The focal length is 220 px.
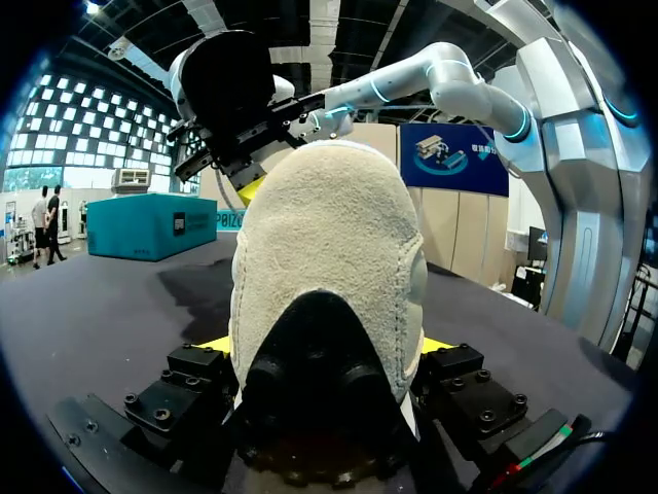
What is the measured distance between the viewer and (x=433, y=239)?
2190mm

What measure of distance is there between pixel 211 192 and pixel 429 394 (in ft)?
9.24

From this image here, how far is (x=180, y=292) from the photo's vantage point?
0.23 meters

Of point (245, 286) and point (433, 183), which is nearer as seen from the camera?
point (245, 286)

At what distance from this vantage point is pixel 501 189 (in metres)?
1.37

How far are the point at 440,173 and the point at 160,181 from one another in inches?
262.78

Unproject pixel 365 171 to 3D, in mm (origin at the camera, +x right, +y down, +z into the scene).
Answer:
(12, -26, 66)

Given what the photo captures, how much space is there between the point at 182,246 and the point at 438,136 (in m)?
2.05

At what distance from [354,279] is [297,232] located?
0.071 feet

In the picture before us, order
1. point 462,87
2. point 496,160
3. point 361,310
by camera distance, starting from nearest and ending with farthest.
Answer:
point 361,310, point 462,87, point 496,160

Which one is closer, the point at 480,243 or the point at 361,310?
the point at 361,310

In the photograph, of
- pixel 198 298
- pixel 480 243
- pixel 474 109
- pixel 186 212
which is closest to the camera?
pixel 198 298

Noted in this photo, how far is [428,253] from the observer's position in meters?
2.23

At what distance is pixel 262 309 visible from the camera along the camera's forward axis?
6.3 cm

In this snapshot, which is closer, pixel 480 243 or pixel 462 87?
pixel 462 87

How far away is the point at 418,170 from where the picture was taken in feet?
5.73

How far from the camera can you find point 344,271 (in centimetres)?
6.2

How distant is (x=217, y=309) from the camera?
0.20 metres

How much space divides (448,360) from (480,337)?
15.1 centimetres

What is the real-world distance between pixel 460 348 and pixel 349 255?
0.07m

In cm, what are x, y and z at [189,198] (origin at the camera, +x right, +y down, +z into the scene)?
(-35.9, -14.1, 47.4)

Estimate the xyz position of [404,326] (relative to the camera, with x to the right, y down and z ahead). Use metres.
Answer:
(0.024, 0.023, 0.063)

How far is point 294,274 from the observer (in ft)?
0.21
